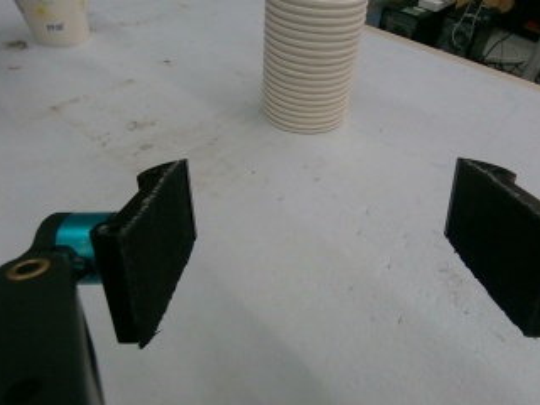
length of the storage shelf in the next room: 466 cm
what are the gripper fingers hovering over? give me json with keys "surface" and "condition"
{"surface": "white tabletop", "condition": "smudged with brownish marks"}
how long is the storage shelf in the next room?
the storage shelf in the next room is 466 cm long.
Say the depth of the single cup @ (x=56, y=19). [cm]
37.1
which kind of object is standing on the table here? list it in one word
cups
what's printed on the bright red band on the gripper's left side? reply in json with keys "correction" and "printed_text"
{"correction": "the band is teal, not red", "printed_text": null}
Depth to the spot at (x=466, y=221), please. [cm]
10.0
